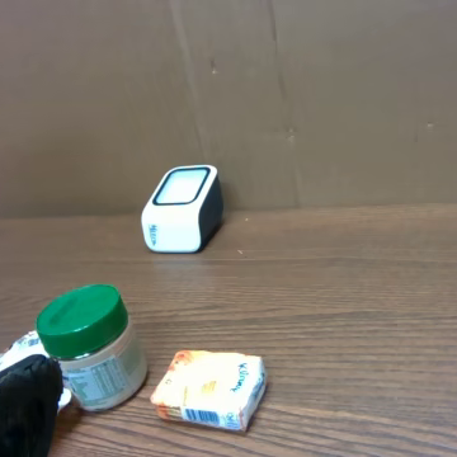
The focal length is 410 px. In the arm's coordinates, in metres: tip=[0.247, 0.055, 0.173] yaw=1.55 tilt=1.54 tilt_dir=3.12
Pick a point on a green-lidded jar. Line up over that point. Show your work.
Green-lidded jar: at (85, 329)
Going straight down, the gripper lands: below the image
Offset right in the image ≈ -0.157 m
Offset up in the image ≈ 0.170 m
Image right, in the arm's axes = (cos(yaw), sin(yaw)) = (cos(1.55), sin(1.55)) = (0.021, 1.000)
Image up, in the arm's axes = (-sin(yaw), cos(yaw)) = (-1.000, 0.021)
Move = offset right · image right + offset up · image up = -0.157 · (0.021, 1.000) + 0.170 · (-1.000, 0.021) = (-0.173, -0.153) m
Goal = tip + move = (0.247, 0.055) + (-0.173, -0.153) = (0.074, -0.098) m
Distance to move = √((-0.173)² + (-0.153)²) = 0.231 m
Already lined up (within 0.02 m)? 0.231 ≥ 0.02, so no
